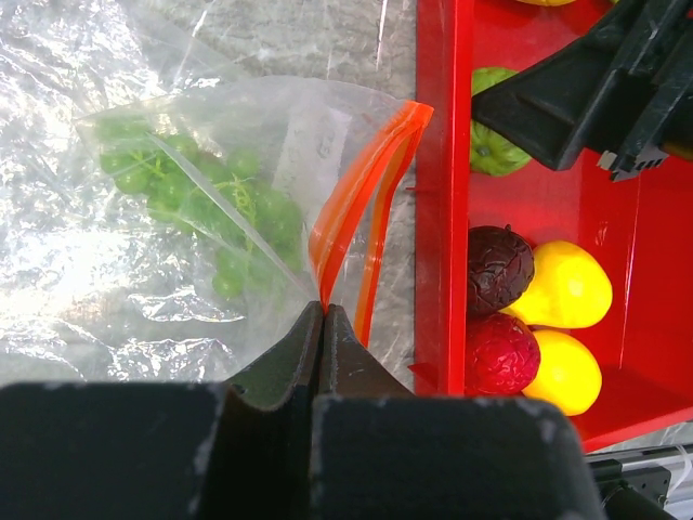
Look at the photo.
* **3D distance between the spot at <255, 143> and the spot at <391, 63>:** 120 mm.
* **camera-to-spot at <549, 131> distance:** 230 mm.
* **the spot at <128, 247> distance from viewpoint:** 270 mm.
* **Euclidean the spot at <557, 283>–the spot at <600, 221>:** 127 mm.
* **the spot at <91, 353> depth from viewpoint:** 272 mm.
